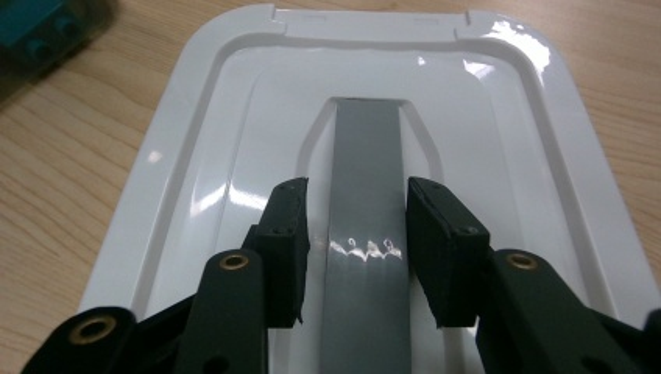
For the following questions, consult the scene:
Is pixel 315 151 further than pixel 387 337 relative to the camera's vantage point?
Yes

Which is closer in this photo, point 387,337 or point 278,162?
point 387,337

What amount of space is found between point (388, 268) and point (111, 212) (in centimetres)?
10.5

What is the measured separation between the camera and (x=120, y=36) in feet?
0.564

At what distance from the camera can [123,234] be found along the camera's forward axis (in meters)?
0.122

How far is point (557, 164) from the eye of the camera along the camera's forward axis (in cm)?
13.0

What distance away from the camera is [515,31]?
16.0 cm

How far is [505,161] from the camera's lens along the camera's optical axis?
13.2 cm

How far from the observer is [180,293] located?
0.367 feet

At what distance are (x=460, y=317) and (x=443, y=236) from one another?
0.019 meters

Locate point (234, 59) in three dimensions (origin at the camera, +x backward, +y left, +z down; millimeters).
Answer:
(-162, 45, -61)

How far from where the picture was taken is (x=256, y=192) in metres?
0.128

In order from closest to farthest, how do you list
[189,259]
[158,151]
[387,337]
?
[387,337]
[189,259]
[158,151]

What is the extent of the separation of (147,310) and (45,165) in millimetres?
80

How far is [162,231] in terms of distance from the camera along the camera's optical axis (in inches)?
4.83

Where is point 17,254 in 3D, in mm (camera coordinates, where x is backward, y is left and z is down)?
(-120, 111, 24)

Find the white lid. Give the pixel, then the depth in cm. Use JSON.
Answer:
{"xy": [234, 156], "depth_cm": 13.6}

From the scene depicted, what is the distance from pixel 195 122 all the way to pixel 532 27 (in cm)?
16.6
